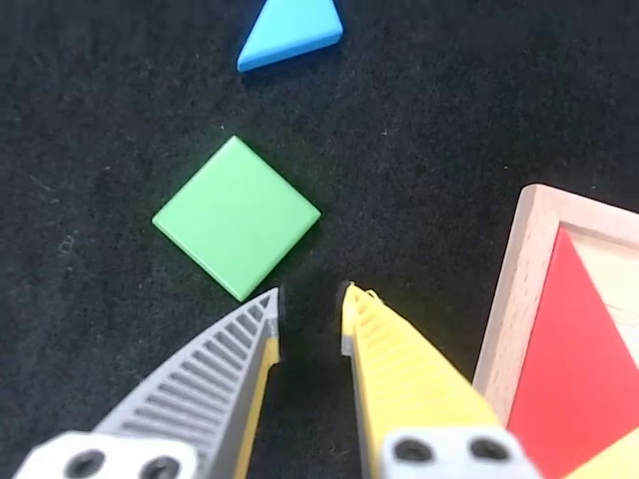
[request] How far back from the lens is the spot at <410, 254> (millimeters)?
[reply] 146 millimeters
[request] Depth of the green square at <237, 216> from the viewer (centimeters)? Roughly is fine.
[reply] 13 centimeters
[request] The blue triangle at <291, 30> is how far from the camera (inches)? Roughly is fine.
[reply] 5 inches
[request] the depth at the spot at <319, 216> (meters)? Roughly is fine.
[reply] 0.13 meters
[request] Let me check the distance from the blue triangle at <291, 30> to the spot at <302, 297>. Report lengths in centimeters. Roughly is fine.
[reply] 8 centimeters
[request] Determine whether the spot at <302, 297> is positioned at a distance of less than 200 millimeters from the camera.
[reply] yes
